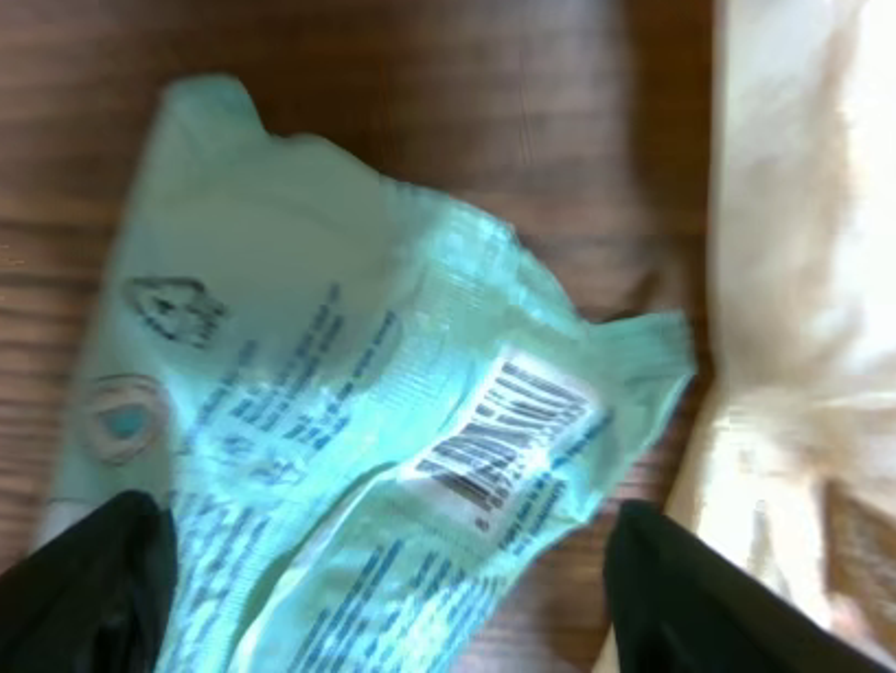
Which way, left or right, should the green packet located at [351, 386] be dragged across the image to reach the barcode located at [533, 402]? right
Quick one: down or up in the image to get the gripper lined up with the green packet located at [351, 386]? up
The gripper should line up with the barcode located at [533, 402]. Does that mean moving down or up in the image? up
